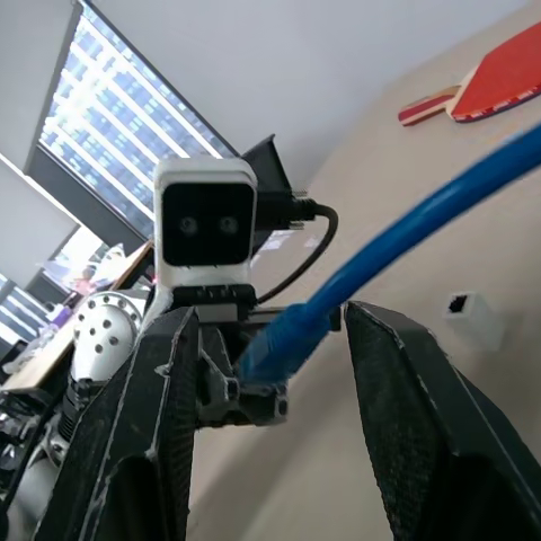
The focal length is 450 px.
Looking at the white coupler at 471,318, how wide is it? Something like 0.023 metres.
Please tell me how long the white coupler at 471,318 is. Around 0.038 metres, longest side.
For this image, determine the depth of the white coupler at 471,318. Roughly 0.250 metres from the viewpoint.
